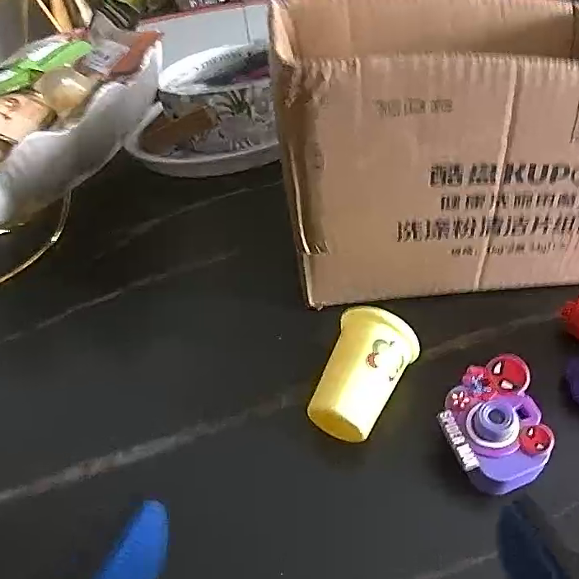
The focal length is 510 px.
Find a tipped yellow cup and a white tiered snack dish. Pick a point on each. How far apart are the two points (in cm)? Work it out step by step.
Tipped yellow cup: pixel (363, 384), depth: about 23.0 cm
White tiered snack dish: pixel (16, 141), depth: about 26.4 cm
Gap across the image: about 27.1 cm
Depth gap = 26.4 - 23.0 = 3.4 cm
Straight-line distance = sqrt(gap across the image^2 + depth gap^2) = sqrt(27.1^2 + 3.4^2) = 27.3 cm
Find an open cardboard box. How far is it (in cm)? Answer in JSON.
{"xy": [485, 157], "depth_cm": 22.1}
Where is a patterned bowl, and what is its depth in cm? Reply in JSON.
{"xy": [213, 112], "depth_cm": 38.2}
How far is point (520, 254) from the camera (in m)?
0.28
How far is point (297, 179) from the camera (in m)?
0.23
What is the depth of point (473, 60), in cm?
18.1
